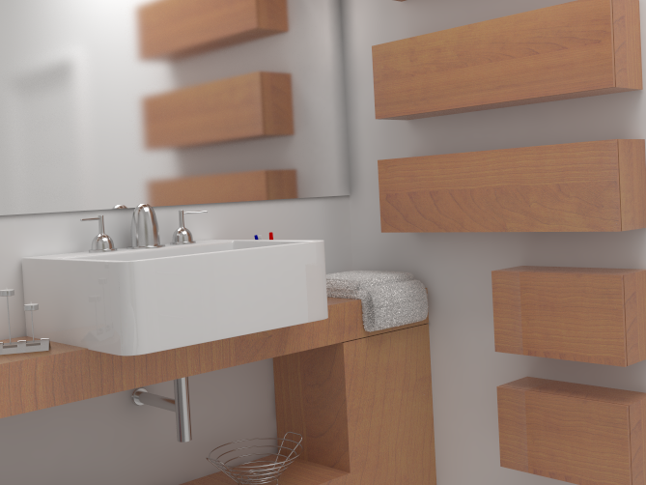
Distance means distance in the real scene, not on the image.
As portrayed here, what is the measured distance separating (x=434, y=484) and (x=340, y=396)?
56cm

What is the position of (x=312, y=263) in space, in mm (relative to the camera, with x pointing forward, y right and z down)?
(2349, -29, 57)

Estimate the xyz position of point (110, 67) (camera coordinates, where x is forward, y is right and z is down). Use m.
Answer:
(2.52, -0.63, -0.52)

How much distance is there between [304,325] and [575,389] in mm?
816

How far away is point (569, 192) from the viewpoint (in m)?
2.36

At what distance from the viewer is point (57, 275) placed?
2.19 meters

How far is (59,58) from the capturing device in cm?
241

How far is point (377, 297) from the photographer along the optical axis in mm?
2753

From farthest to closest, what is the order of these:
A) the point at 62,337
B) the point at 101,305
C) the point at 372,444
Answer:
the point at 372,444 → the point at 62,337 → the point at 101,305

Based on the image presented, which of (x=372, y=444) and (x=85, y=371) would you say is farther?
(x=372, y=444)

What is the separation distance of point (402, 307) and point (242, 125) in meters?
0.81

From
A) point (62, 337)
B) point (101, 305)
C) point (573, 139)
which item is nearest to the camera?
point (101, 305)

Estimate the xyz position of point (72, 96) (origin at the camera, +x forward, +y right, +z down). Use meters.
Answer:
(2.44, -0.71, -0.42)

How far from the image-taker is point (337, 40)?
3158 millimetres

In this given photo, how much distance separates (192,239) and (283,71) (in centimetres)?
74

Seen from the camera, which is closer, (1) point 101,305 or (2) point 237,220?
(1) point 101,305

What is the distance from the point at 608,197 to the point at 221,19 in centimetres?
136

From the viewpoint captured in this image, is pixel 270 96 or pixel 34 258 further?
pixel 270 96

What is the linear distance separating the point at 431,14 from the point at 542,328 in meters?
1.12

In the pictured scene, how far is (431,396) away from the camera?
9.81 feet

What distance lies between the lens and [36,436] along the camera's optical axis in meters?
2.39

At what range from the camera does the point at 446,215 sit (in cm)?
268

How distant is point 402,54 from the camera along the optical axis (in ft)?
9.05
